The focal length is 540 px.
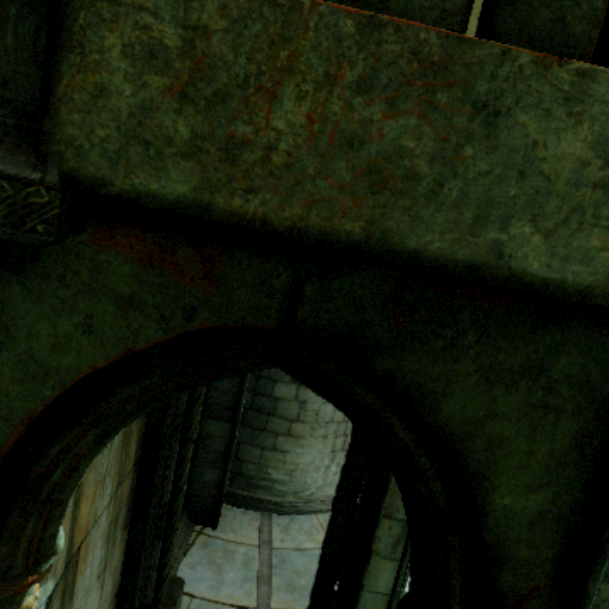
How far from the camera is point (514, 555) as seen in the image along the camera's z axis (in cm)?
233

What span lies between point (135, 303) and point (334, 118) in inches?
41.1

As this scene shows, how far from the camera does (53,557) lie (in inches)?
108

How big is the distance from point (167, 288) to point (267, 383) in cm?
933

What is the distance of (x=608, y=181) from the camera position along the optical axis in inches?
69.0

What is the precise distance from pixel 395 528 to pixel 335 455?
17.6 feet

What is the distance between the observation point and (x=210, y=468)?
10841 mm

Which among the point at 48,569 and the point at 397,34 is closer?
the point at 397,34

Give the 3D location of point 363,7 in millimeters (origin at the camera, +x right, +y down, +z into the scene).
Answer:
(197, -992, 1753)

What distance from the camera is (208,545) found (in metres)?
10.6

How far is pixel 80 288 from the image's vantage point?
7.04ft

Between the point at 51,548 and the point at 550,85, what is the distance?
291cm

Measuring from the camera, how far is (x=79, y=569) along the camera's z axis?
5.46 metres

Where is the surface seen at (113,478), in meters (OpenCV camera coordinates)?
(-1.97, 1.80, 5.89)

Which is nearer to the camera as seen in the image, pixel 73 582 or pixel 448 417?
pixel 448 417

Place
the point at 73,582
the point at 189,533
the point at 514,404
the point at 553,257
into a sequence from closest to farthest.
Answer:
the point at 553,257, the point at 514,404, the point at 73,582, the point at 189,533

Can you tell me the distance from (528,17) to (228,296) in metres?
1.43

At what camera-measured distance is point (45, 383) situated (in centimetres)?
226

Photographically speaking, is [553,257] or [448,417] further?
[448,417]

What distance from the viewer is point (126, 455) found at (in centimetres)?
620

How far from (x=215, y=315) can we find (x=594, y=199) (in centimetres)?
143

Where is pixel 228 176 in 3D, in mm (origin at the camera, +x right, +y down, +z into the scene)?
(-252, -436, 1825)

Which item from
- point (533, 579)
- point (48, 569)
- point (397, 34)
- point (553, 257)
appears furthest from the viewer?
point (48, 569)
